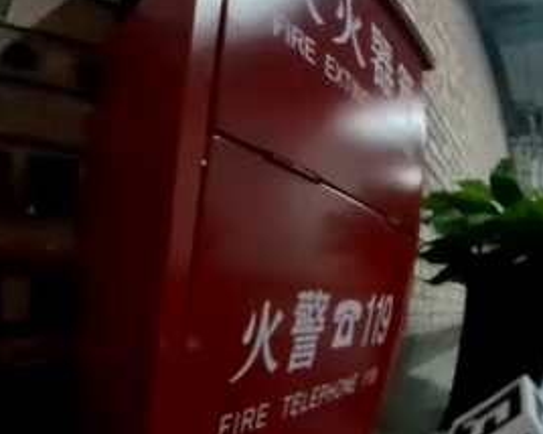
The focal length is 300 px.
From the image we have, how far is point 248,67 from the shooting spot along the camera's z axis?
0.173 metres

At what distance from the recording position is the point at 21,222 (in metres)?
0.227

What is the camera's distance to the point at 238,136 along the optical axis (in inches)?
6.49

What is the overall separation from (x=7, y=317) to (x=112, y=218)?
0.163m

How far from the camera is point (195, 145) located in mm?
145

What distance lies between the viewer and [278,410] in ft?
0.640

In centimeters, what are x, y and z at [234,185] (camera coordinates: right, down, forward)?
(-1.9, -1.6, 16.2)

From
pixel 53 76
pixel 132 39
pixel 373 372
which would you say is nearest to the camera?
pixel 132 39

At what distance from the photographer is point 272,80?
187mm

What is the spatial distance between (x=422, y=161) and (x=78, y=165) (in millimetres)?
388

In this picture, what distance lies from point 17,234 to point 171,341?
21.4cm

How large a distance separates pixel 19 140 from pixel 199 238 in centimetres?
23.1

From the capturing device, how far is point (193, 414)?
0.454 ft

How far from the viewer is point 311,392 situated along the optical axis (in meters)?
0.226

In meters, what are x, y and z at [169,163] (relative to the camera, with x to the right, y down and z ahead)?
(-0.046, -0.026, 0.141)

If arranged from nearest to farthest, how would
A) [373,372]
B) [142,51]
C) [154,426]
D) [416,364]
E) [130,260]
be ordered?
[154,426] < [130,260] < [142,51] < [373,372] < [416,364]

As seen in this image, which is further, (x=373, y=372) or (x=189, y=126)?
(x=373, y=372)

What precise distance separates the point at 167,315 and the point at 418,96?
1.297 feet

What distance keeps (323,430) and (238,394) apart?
0.145m

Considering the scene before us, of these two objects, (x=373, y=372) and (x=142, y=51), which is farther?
(x=373, y=372)

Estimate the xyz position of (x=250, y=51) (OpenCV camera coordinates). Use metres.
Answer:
(-0.008, -0.093, 0.174)

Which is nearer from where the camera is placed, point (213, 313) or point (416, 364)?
point (213, 313)

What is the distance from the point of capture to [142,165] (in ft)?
0.538
